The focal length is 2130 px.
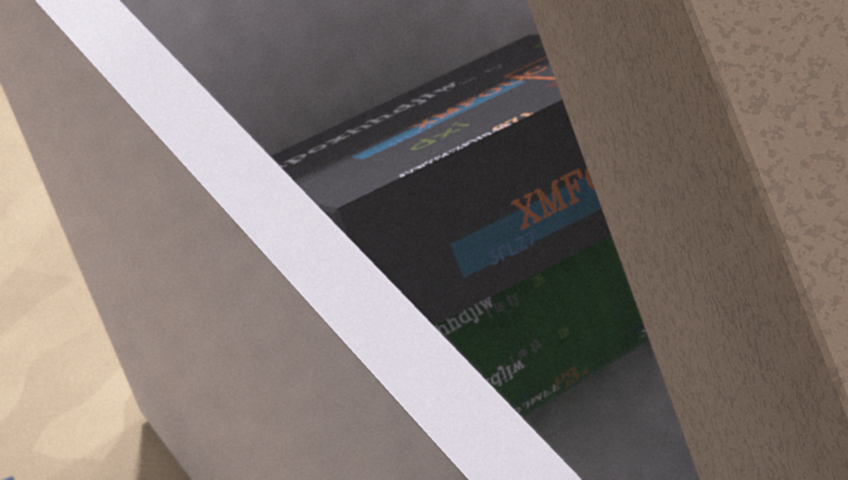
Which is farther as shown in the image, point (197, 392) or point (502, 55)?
point (502, 55)

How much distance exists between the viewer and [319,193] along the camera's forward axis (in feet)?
1.353

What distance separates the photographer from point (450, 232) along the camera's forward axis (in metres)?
0.403

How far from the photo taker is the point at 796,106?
0.268m

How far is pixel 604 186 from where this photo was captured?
358mm

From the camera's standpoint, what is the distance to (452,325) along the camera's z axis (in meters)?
0.471

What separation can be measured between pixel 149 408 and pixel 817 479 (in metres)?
0.273

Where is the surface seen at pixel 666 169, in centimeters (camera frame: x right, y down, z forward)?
(3.5, -1.0, 31.0)

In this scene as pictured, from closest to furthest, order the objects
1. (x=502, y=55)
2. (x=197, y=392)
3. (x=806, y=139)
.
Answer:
(x=806, y=139) → (x=197, y=392) → (x=502, y=55)

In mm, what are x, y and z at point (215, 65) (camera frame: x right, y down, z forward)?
(-47, -39, 478)

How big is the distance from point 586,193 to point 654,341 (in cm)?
6.7

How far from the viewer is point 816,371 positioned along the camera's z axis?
261 millimetres

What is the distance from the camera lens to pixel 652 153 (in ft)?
1.037

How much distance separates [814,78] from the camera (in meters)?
0.270

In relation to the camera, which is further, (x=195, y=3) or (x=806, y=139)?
(x=195, y=3)

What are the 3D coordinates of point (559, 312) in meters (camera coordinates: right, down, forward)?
(0.030, 0.016, 0.478)

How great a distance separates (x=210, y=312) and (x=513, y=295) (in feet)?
0.358

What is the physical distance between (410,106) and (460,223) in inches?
2.54

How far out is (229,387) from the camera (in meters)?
0.405

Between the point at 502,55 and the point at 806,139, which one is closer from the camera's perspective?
the point at 806,139

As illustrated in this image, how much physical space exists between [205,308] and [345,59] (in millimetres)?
127

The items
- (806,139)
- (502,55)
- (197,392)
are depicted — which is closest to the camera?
(806,139)

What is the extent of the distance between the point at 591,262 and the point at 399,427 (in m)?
0.187
